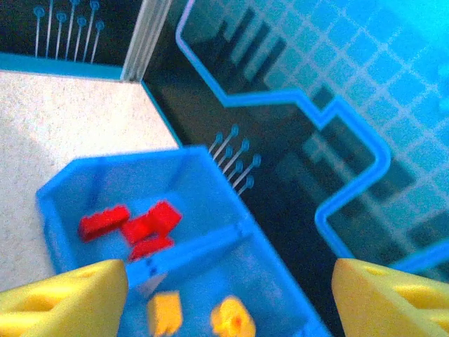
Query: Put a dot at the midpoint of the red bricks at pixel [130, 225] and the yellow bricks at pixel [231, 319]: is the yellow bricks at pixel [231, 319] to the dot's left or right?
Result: right
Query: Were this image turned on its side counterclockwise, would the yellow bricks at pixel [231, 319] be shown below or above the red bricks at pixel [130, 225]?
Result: above
